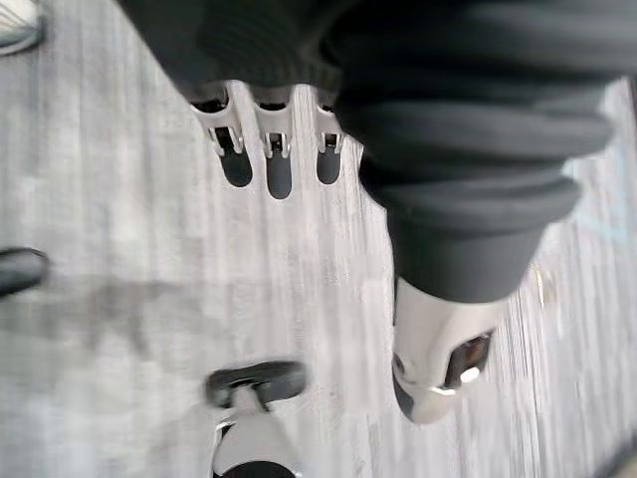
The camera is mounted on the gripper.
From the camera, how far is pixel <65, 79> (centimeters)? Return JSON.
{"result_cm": 50.3}

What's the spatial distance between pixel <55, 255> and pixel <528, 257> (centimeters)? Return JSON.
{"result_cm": 63.3}

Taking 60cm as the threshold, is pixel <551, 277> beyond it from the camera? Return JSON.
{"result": true}

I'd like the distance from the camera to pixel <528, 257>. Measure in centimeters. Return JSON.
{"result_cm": 6.5}

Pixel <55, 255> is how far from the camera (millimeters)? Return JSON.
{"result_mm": 481}

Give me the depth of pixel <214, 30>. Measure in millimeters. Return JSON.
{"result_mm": 63}

